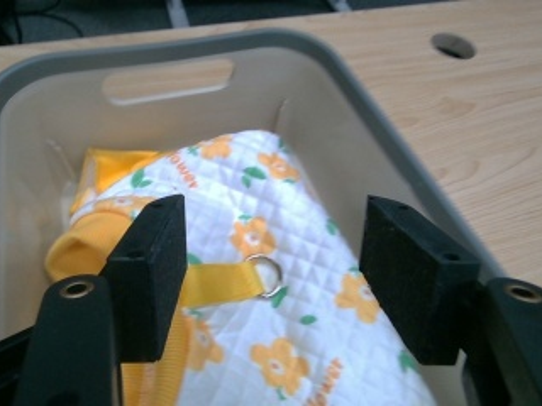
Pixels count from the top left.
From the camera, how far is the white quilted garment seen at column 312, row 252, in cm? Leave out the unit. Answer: 21
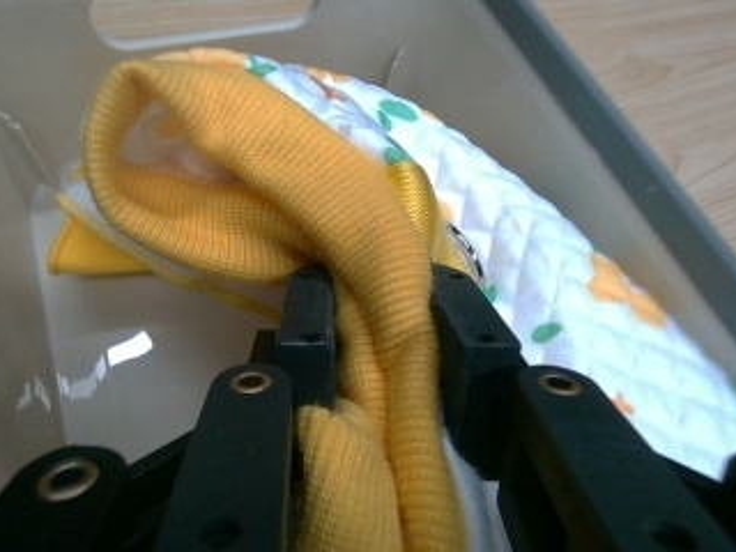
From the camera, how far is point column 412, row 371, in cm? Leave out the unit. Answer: 8
